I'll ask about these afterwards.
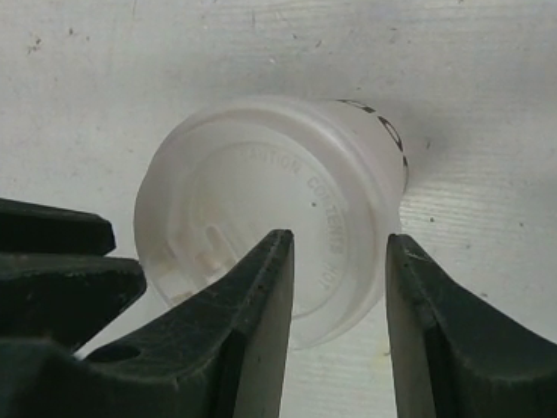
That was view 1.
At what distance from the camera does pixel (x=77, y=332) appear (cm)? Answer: 17.5 cm.
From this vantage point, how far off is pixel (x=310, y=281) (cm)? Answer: 18.6 cm.
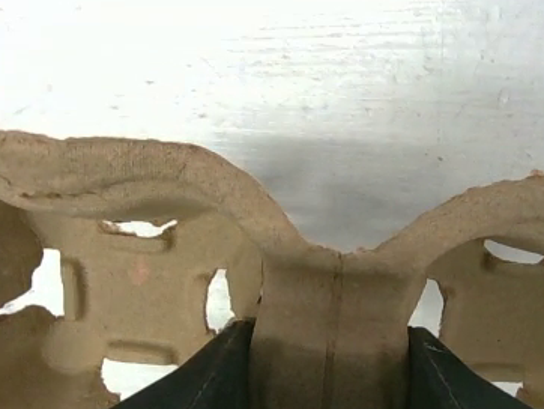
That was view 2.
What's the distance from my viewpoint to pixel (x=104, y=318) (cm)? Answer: 17.6 cm.
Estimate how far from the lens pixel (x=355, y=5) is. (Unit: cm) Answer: 21.3 cm.
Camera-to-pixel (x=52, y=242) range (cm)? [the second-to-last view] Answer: 18.3 cm.
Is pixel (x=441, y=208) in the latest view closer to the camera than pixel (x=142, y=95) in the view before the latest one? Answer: Yes.
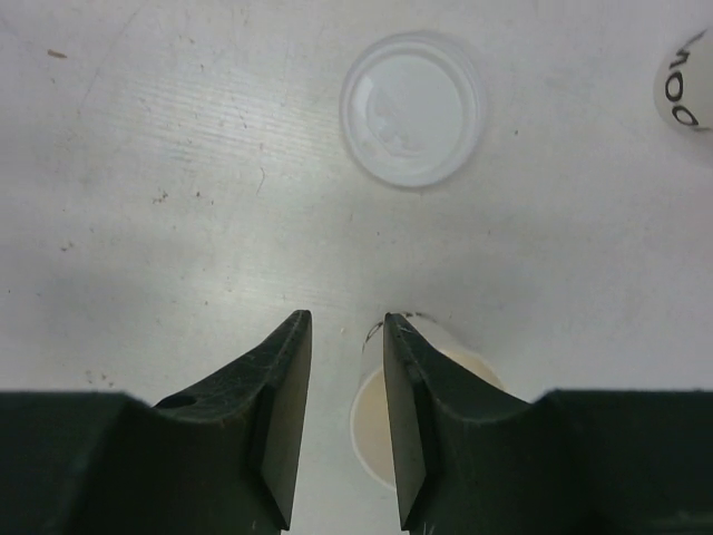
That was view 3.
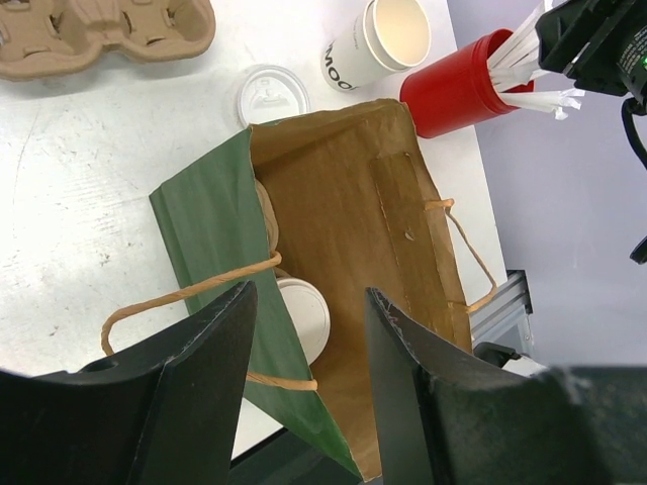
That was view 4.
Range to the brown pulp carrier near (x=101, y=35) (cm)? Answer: 35.2 cm.
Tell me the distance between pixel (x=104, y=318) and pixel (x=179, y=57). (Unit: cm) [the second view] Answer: 10.6 cm.
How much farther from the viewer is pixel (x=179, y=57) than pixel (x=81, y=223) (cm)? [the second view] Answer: 6.5 cm.
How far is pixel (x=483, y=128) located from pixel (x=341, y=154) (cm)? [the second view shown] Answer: 5.3 cm.
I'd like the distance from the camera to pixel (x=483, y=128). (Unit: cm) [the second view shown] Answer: 21.1 cm.
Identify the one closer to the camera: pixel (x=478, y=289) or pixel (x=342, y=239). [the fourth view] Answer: Pixel (x=342, y=239).
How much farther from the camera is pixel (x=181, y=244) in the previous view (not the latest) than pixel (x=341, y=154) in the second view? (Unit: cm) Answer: 9.1 cm.
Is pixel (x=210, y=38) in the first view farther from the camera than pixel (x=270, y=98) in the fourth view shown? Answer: No.
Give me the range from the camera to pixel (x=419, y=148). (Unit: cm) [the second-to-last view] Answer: 29.5 cm.
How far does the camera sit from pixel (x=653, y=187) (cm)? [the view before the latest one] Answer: 31.8 cm.
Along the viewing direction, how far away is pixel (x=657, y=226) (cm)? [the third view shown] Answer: 32.5 cm.
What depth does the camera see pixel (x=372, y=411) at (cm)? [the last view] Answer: 30.3 cm.
